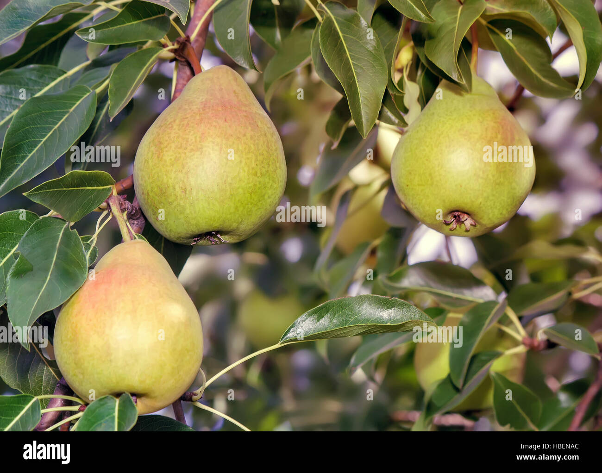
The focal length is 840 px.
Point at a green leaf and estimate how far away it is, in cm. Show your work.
Position in the image: (355, 318)
Edge pixels: (285, 332), (428, 316)
Size in the image = √((428 - 285)² + (332 - 316)²) = 144 px
Real size ≈ 7.3 cm
Depth = focal length × real size / size in the image = 840 × 7.3 / 144 = 42.6 cm
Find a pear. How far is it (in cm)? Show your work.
Position in the image: (210, 163)
Edge pixels: (192, 244), (231, 69)
Size in the image = √((231 - 192)² + (244 - 69)²) = 179 px
Real size ≈ 9.3 cm
Depth = focal length × real size / size in the image = 840 × 9.3 / 179 = 43.6 cm
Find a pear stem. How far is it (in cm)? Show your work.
Position in the image: (120, 217)
Edge pixels: (112, 196), (128, 240)
Size in the image = √((128 - 112)² + (240 - 196)²) = 47 px
Real size ≈ 2.5 cm
Depth = focal length × real size / size in the image = 840 × 2.5 / 47 = 44.7 cm
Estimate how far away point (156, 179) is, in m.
0.431
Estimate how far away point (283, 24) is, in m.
0.574
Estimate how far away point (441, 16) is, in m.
0.475
